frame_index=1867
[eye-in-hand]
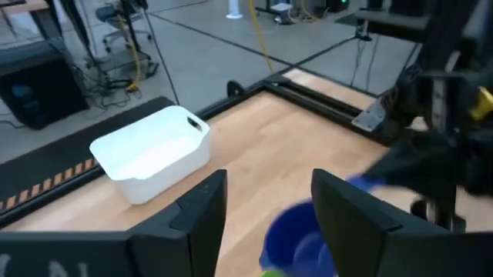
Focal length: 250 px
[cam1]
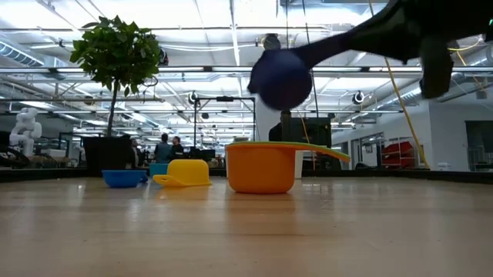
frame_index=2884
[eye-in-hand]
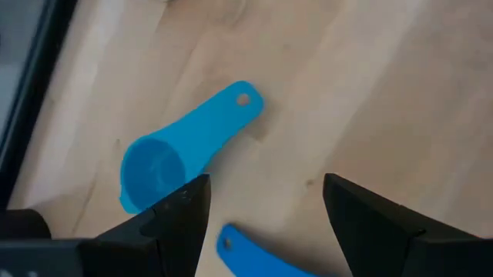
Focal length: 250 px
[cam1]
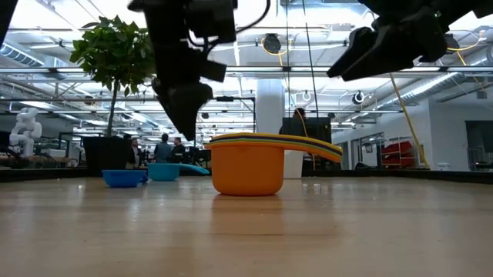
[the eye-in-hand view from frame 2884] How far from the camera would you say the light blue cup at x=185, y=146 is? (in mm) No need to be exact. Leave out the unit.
175
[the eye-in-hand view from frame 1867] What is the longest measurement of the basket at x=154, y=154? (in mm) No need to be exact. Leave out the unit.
211
